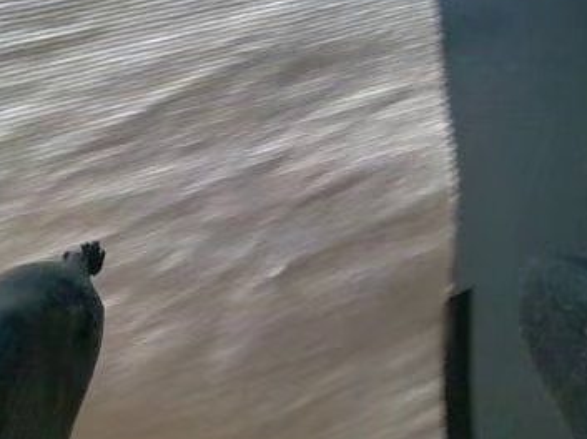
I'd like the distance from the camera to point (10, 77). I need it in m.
Somewhere near 0.171 m.

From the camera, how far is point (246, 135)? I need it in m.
Roughly 0.200 m.

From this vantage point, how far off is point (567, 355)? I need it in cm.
Looks like 9.0 cm.

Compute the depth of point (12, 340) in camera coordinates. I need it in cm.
Close to 6.9 cm.

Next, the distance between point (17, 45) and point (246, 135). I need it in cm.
Around 6.7 cm.

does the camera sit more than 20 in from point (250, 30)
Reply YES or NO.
NO

